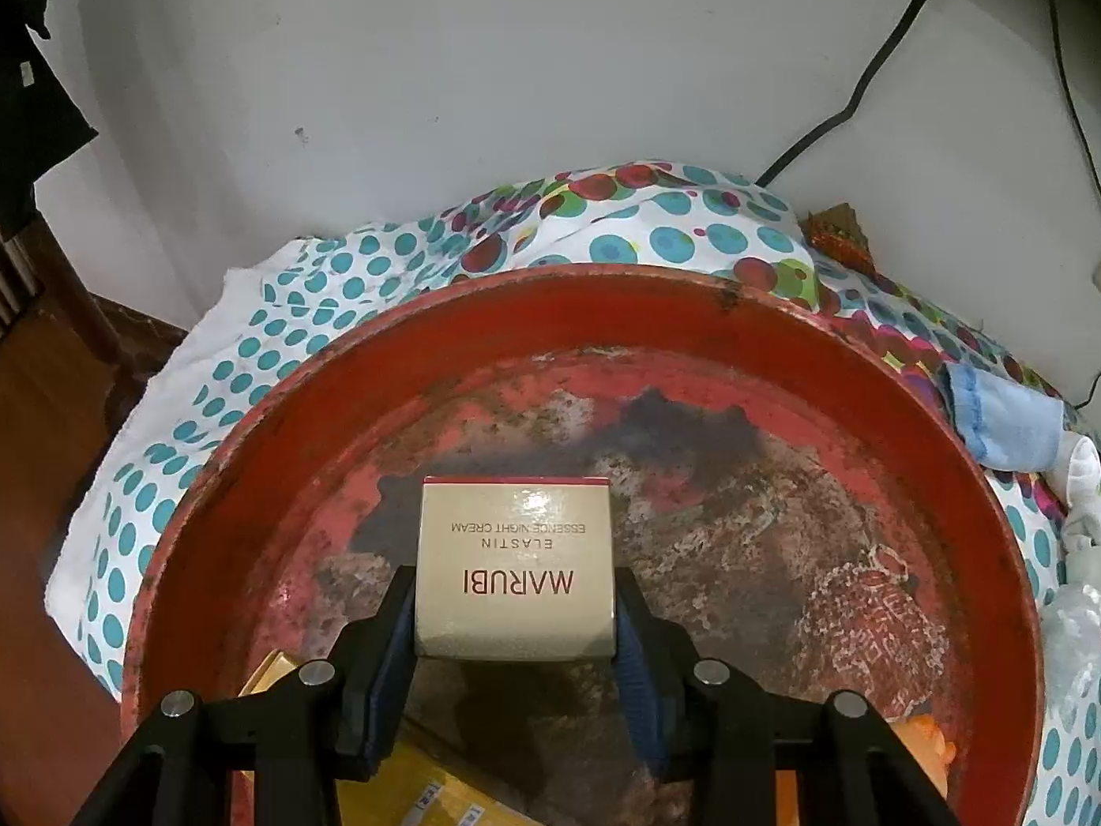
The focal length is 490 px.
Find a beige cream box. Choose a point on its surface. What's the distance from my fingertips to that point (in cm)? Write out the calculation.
Where the fingertips would meet: at (513, 581), depth ≈ 13.1 cm
Beige cream box: at (514, 566), depth ≈ 11.0 cm
Ahead = object depth − fingertip depth = 11.0 − 13.1 = -2.1 cm
Right of the fingertips ≈ 0.0 cm
Down from the fingertips ≈ -0.9 cm
Distance = √(ahead² + right² + down²) = √((-2.1)² + 0.0² + (-0.9)²) = 2.3 cm
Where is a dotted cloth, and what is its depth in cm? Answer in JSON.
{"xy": [650, 213], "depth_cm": 23.4}
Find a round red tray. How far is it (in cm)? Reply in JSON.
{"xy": [799, 509], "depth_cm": 17.0}
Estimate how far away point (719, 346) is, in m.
0.20
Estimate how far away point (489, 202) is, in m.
0.37
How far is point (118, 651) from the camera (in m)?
0.24
